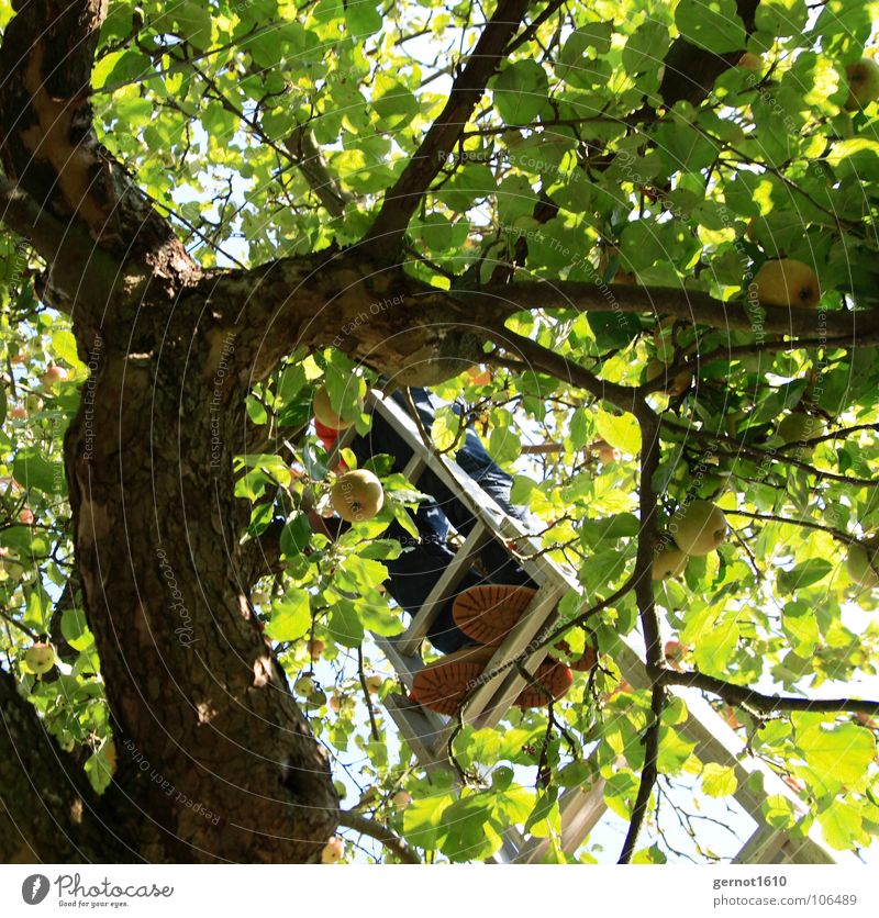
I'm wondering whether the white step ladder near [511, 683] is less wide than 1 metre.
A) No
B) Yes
B
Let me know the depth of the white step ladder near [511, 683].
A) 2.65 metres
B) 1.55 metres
A
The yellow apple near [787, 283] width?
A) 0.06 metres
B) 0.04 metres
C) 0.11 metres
A
